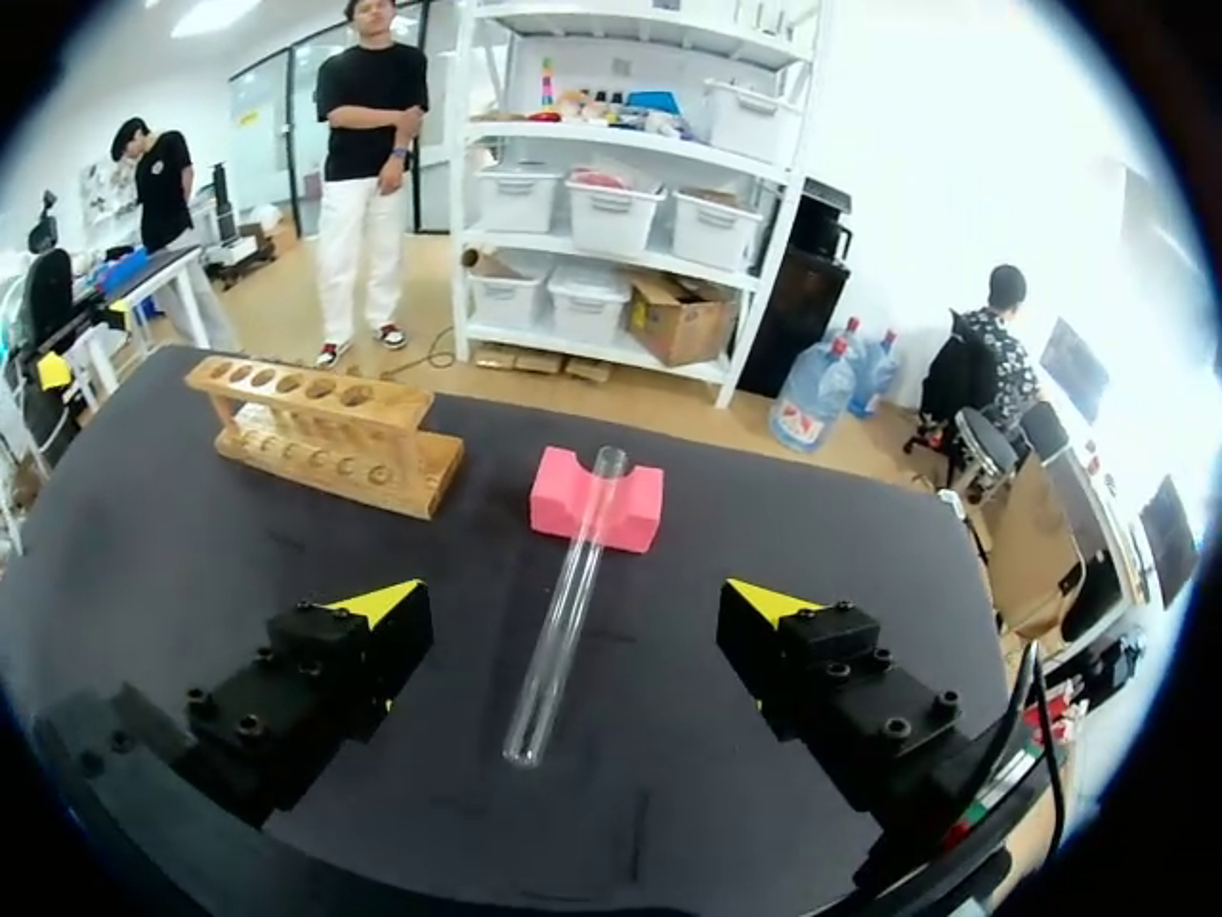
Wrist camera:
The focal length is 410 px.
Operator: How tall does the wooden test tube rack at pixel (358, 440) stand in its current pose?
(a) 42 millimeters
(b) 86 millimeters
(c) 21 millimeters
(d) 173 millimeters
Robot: b
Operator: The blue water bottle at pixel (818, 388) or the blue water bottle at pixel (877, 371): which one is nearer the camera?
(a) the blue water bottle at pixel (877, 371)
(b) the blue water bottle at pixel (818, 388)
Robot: b
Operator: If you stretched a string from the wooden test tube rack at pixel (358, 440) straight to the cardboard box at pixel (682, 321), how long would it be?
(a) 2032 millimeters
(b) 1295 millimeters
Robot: b
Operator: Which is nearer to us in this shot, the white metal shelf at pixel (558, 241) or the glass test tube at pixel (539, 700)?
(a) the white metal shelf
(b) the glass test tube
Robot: b
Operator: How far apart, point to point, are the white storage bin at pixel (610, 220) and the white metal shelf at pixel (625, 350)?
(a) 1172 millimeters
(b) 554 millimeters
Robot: b
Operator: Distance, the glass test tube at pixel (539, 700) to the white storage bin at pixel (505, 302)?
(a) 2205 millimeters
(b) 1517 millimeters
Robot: b
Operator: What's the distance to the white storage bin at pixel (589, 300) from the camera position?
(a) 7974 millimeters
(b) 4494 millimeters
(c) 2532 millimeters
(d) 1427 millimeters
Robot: d
